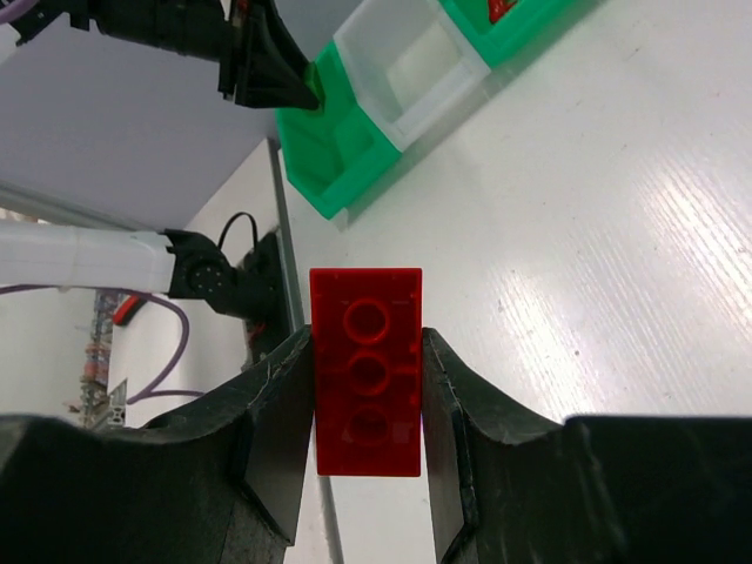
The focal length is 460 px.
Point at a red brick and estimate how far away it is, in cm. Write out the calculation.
Position in the image: (366, 389)
Endpoints: (366, 269), (366, 475)
Size in pixels = 475 - 269 = 206 px
Real size: about 6.0 cm
Distance = focal length * real size / size in pixels = 460 * 6.0 / 206 = 13.4 cm
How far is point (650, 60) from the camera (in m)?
0.359
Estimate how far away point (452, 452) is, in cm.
6.4
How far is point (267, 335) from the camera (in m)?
0.592
